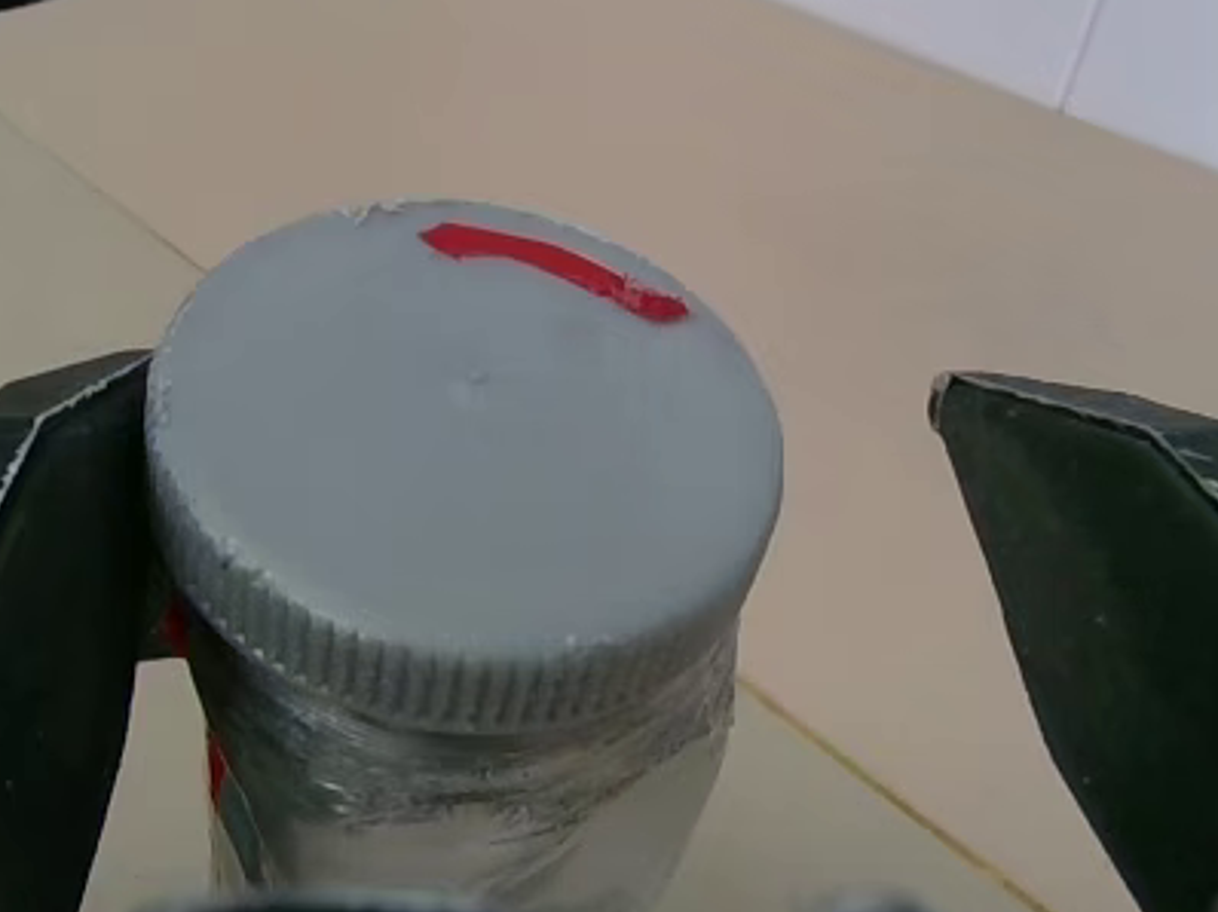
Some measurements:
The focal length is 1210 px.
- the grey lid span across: 4.2cm
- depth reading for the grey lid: 7.5cm
